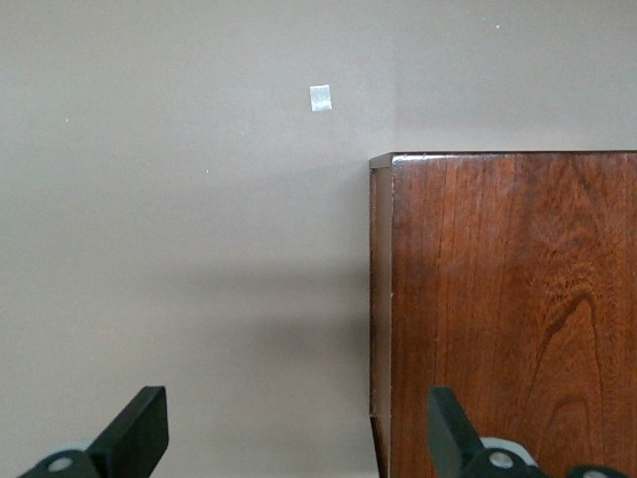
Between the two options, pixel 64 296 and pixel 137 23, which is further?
pixel 64 296

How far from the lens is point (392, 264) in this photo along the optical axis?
0.350m

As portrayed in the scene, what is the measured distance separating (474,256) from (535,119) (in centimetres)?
28.5

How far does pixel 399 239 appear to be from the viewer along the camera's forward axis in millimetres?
347

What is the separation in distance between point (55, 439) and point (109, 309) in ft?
0.660

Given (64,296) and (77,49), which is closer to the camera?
(77,49)

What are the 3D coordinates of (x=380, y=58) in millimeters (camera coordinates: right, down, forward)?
(74, -217, 526)

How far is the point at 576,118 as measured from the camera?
0.533 metres

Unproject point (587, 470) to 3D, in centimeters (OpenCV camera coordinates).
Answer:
(6.1, 5.2, 9.9)

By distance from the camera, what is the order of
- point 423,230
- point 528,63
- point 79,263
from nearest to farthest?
point 423,230
point 528,63
point 79,263

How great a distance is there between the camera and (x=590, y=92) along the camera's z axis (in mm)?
528

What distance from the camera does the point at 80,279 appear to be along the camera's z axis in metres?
0.572

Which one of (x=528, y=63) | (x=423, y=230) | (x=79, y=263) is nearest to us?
(x=423, y=230)

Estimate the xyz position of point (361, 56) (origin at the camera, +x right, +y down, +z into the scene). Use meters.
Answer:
(0.052, -0.219, 0.526)

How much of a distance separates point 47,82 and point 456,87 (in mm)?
498

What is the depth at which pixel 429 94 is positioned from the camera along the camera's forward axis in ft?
1.744

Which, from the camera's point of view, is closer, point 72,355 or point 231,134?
point 231,134

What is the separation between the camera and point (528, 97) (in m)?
0.530

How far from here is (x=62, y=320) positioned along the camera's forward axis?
1.906 ft

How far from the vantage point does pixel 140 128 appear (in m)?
0.543

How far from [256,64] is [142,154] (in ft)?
0.588

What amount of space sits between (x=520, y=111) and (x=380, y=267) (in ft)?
0.911

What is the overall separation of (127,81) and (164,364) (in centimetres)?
36.0
